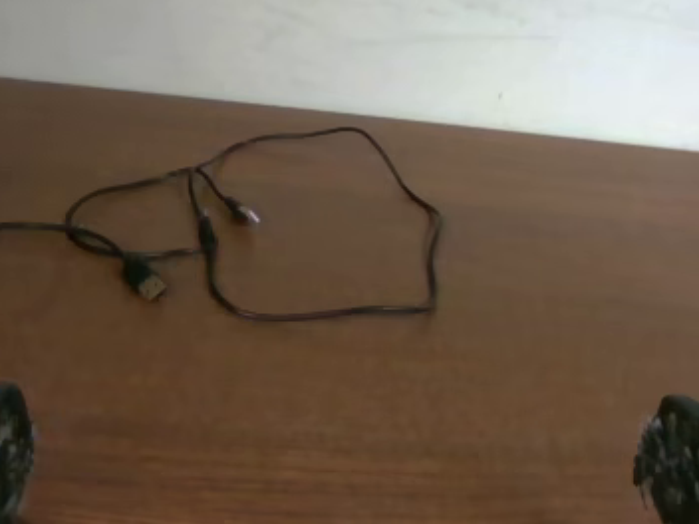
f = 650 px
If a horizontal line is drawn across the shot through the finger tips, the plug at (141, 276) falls above it.
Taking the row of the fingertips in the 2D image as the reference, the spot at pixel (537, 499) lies below it.
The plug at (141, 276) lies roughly 31cm from the fingertips.
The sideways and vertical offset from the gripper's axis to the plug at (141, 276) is 13cm left and 14cm down.
